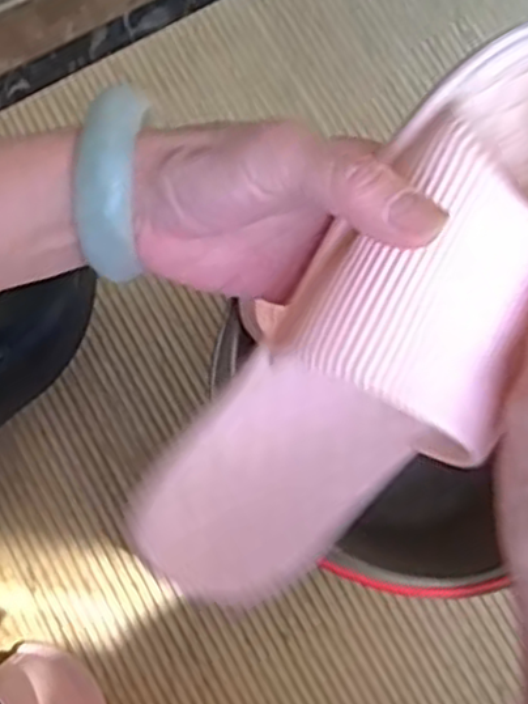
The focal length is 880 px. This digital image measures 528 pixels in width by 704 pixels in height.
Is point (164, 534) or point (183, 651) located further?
point (183, 651)

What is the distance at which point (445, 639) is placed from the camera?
720 mm

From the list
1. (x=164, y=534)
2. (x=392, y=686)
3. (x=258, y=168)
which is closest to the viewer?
(x=258, y=168)

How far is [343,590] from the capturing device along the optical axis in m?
0.730

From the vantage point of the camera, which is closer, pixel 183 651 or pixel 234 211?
pixel 234 211

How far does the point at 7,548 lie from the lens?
73.1 cm

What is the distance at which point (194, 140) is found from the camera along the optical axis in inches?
11.29

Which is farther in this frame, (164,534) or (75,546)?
(75,546)

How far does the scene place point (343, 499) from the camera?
375mm

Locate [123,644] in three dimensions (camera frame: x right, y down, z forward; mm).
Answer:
(-115, 239, 719)

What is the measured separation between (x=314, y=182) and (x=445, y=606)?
0.549 metres

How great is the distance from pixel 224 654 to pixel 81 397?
247mm

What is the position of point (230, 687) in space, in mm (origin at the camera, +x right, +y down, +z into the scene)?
(-27, 271, 712)

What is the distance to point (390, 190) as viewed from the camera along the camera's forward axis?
0.255 m

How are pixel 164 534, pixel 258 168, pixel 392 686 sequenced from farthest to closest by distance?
pixel 392 686, pixel 164 534, pixel 258 168

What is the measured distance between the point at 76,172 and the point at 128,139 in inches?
0.83

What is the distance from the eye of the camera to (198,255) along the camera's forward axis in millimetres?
316

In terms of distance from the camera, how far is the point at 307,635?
2.382 feet

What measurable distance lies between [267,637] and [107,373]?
0.260m

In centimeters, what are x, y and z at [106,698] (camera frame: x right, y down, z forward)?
(-12.7, 27.8, 70.8)

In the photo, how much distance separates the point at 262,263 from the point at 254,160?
6.3 centimetres

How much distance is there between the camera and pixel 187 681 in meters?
0.712
